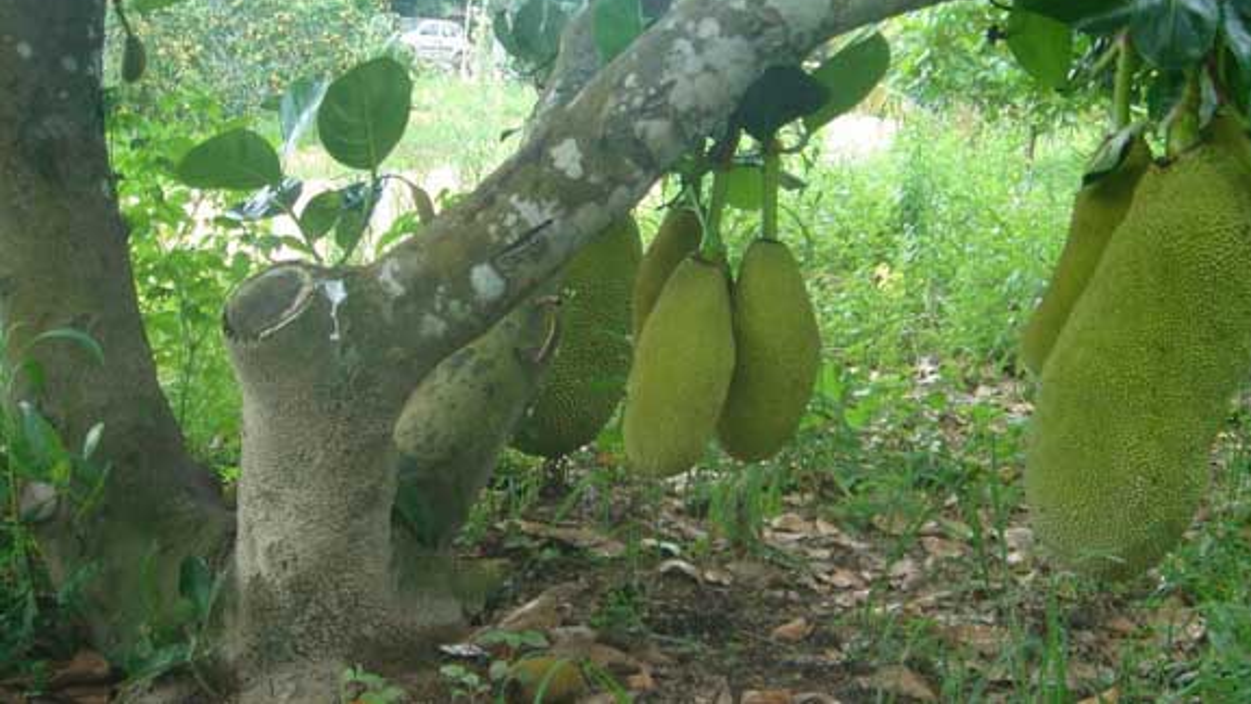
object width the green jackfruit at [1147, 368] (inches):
7.9
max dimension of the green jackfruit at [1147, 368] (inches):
19.1
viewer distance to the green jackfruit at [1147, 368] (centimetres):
218.5
